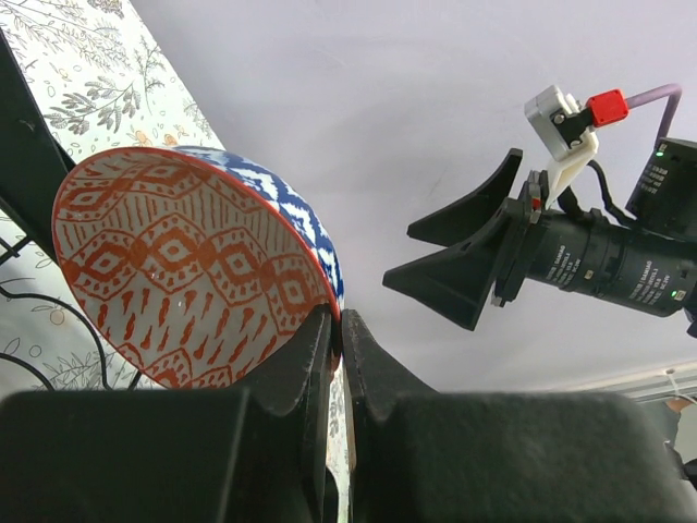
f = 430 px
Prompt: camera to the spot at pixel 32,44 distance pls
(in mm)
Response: 272 mm

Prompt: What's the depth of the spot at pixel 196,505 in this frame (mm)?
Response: 32 mm

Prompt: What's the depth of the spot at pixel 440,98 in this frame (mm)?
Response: 467 mm

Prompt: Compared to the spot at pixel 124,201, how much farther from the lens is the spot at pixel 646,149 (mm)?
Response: 327 mm

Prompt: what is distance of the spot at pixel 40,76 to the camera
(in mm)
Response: 270 mm

